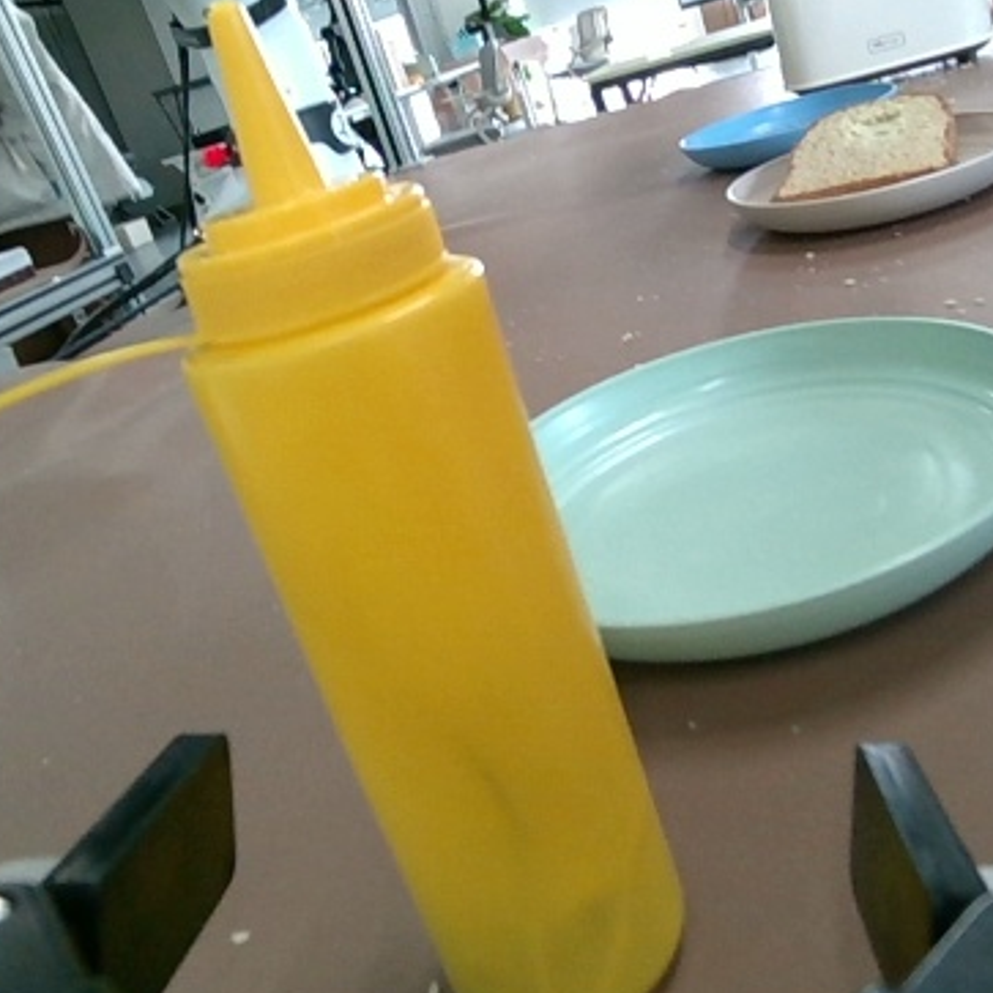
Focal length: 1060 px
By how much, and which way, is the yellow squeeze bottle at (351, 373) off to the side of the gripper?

Around 2.6 cm to the left.

